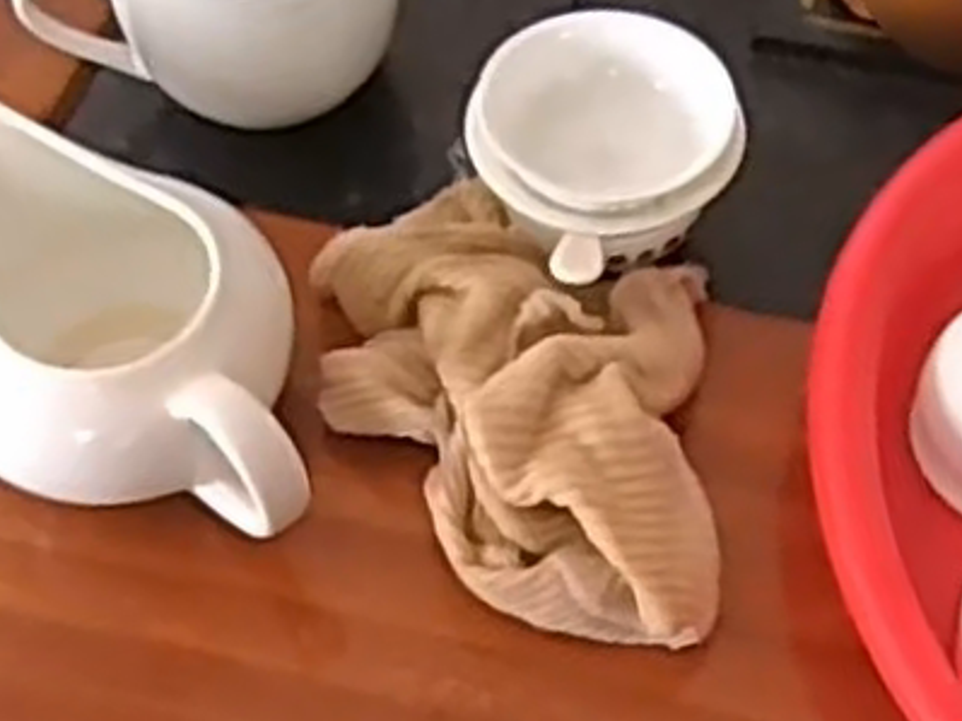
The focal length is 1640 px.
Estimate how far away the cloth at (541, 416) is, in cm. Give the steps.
Endpoints: (478, 181), (478, 602)
Physical size ≈ 9.8 cm
Size in pixels = 602 − 181 = 421 px
Depth = focal length × physical size / size in pixels = 1640 × 9.8 / 421 = 38.2 cm
